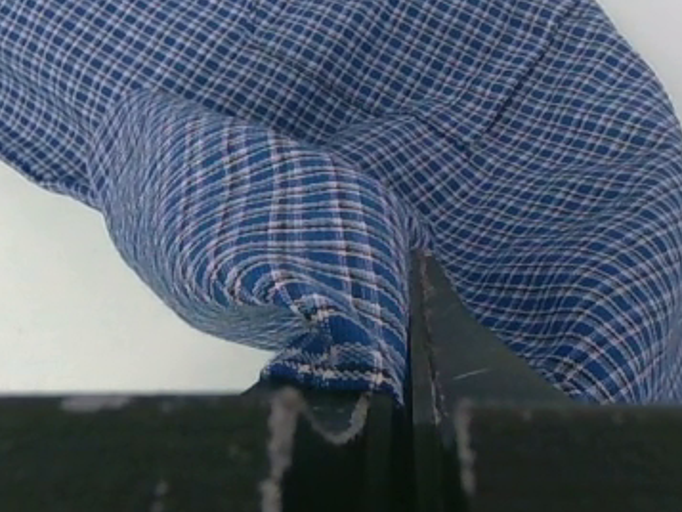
The scene depth at the spot at pixel (488, 230) is 29cm.
The spot at pixel (344, 128) and the spot at pixel (205, 276) differ in depth, and the closer of them is the spot at pixel (205, 276).
The spot at pixel (440, 316) has a depth from the camera of 11cm.
